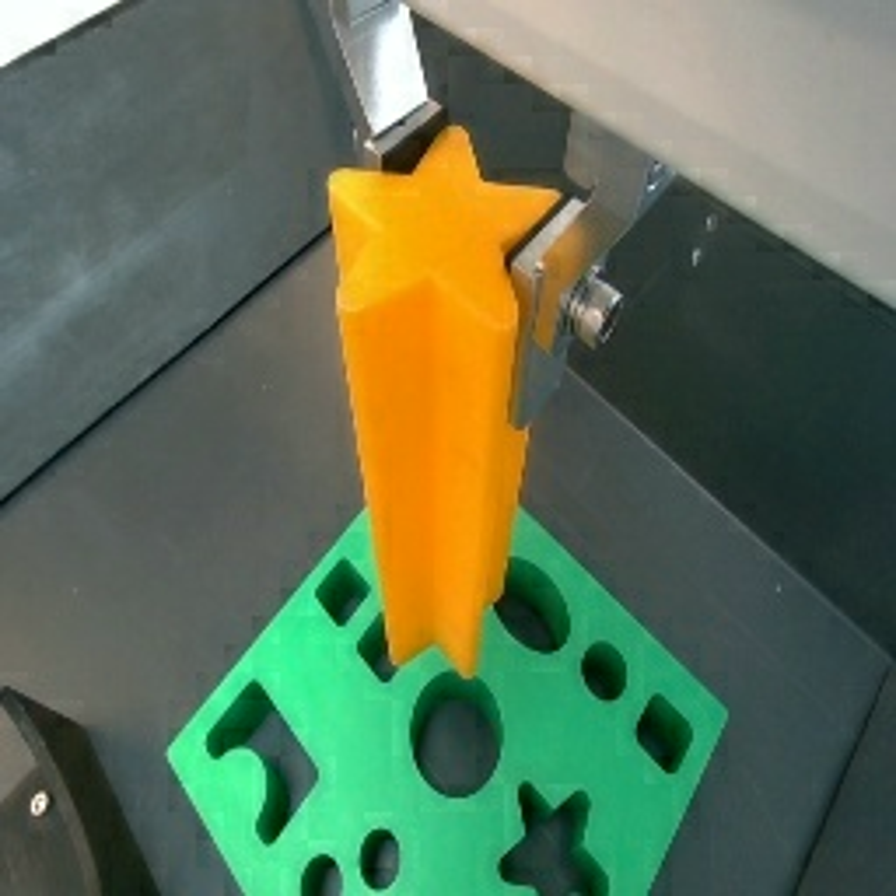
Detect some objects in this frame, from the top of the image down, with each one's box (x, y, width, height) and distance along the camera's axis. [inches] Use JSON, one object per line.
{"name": "green shape sorter board", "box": [168, 511, 560, 385], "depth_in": 13.4}
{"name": "black plastic part", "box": [0, 690, 158, 206], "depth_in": 12.9}

